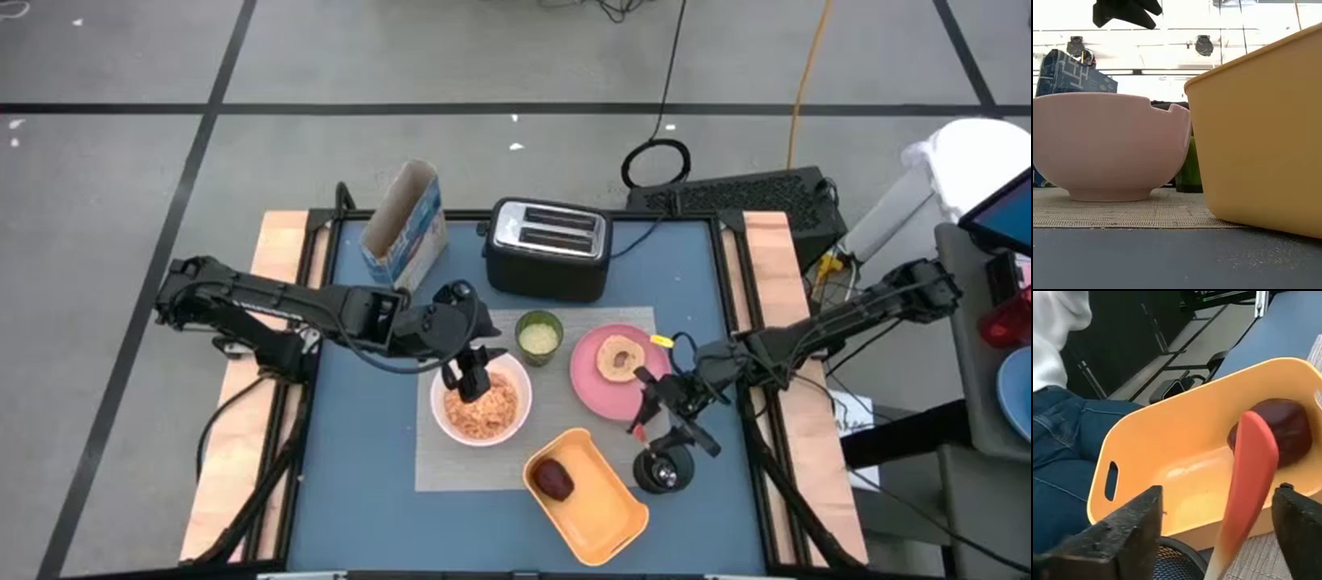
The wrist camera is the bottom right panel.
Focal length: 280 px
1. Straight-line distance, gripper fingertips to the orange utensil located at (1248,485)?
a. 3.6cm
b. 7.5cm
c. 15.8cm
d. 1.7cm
a
